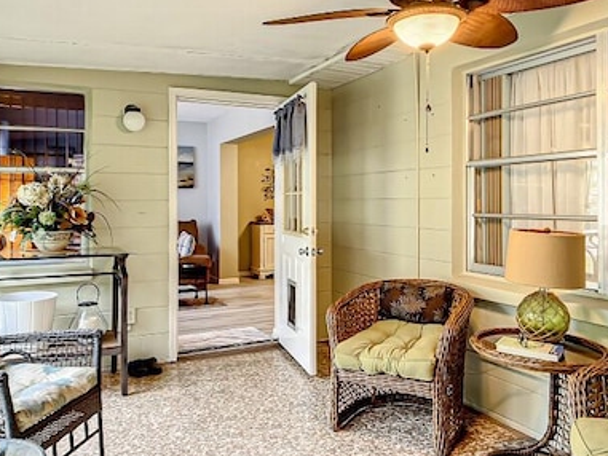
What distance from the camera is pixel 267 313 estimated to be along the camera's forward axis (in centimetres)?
604

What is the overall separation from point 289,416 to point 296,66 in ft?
8.41

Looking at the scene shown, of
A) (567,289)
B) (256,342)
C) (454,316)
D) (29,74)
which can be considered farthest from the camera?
(256,342)

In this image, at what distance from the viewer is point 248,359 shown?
4352 millimetres

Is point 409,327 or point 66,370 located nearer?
point 66,370

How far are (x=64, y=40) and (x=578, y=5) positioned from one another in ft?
9.96

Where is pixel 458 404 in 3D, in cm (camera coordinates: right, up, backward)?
(84, -95, -290)

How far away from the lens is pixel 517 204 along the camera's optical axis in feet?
10.0

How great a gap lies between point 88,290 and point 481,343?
298 cm

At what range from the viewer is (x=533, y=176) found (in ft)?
9.71

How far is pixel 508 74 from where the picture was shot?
121 inches

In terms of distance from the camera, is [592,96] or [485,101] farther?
[485,101]

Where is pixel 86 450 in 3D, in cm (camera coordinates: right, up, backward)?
(-113, -115, -281)

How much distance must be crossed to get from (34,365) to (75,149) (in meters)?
2.11

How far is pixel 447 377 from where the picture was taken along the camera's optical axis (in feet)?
8.87

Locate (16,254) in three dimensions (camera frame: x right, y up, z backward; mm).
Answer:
(-2127, -187, -3920)

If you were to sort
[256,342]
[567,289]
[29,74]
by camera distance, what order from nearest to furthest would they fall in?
1. [567,289]
2. [29,74]
3. [256,342]

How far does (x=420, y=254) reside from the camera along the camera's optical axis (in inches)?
146

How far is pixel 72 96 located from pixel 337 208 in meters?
2.40

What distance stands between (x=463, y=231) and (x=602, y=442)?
1702 millimetres

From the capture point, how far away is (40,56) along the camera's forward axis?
12.2 feet

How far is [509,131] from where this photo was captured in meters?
3.10

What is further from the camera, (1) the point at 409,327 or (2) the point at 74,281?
(2) the point at 74,281
